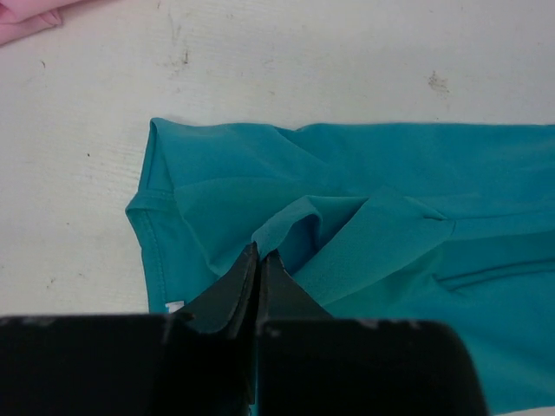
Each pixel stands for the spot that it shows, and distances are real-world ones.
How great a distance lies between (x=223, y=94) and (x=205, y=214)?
0.095 metres

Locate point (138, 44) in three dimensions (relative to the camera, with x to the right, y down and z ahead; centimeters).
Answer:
(-9.9, -12.0, 24.2)

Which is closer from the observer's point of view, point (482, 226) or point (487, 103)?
point (482, 226)

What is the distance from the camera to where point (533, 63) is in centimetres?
27.5

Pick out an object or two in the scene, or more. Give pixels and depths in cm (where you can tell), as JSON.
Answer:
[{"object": "teal shirt", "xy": [416, 199], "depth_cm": 24.5}, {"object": "small white tag", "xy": [175, 304]}]

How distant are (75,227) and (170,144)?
89 millimetres

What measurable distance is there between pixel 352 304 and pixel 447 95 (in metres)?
0.180

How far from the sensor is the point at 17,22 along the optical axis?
0.218 metres

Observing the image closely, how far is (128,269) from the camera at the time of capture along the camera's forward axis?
240mm

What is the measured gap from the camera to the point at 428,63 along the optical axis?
26.6 centimetres

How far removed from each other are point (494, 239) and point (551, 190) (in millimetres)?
62

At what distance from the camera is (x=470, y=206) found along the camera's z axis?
0.811 ft

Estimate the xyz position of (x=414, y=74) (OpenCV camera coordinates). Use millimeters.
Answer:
(108, -107, 264)

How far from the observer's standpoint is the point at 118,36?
241mm

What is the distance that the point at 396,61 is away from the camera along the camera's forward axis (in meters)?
0.263

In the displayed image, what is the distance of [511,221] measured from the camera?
246 mm

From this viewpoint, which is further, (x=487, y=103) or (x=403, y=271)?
(x=487, y=103)
